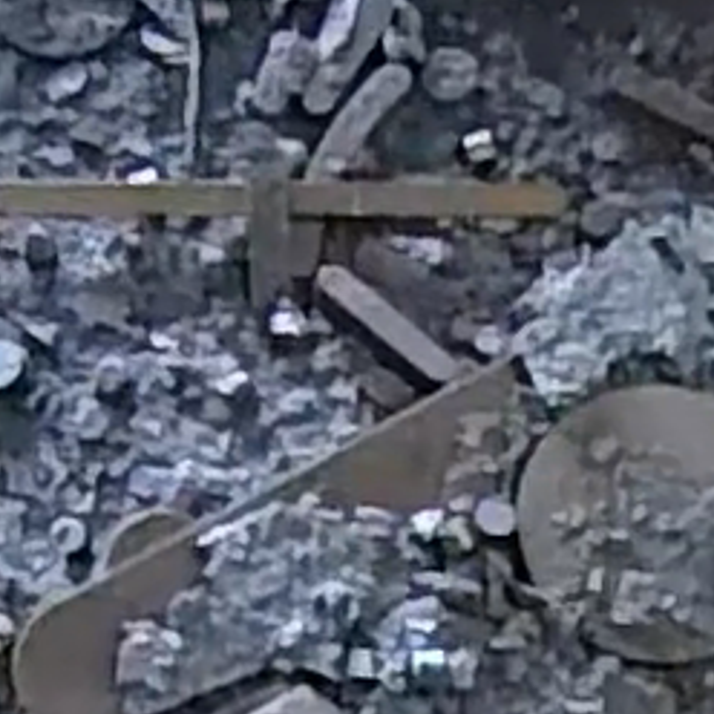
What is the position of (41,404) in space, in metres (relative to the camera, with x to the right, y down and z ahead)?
(-0.093, 0.014, 0.549)

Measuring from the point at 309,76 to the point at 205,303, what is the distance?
0.08 meters

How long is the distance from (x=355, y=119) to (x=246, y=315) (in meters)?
0.07

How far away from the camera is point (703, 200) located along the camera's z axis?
585 mm

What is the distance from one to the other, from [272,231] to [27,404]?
89 millimetres

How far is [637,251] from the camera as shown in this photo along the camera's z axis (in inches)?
22.37

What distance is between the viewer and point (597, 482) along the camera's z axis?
0.54 metres

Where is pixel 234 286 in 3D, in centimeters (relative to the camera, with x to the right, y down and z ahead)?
(-3.7, -2.1, 56.6)

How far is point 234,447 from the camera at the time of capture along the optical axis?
549 millimetres

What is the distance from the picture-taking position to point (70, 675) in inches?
20.33

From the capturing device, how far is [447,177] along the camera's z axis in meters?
0.58

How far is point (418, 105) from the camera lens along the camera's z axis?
1.920 ft

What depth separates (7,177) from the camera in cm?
57.2

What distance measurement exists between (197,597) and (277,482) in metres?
0.05

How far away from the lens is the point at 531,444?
0.55m

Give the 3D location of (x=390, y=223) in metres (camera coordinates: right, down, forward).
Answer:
(0.010, -0.041, 0.578)

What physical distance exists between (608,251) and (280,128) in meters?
0.11

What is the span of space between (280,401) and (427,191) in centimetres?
8.1
